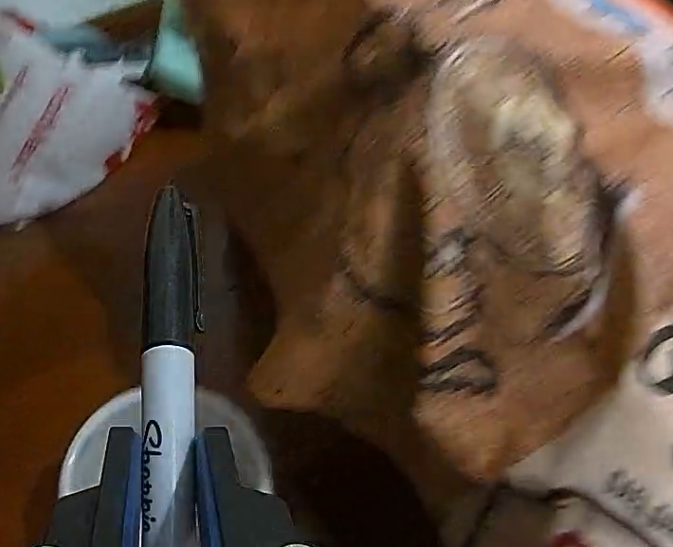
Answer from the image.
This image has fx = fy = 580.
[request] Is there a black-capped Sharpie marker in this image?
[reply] yes
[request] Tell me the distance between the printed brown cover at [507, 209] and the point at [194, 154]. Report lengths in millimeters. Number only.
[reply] 686
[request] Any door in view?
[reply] no
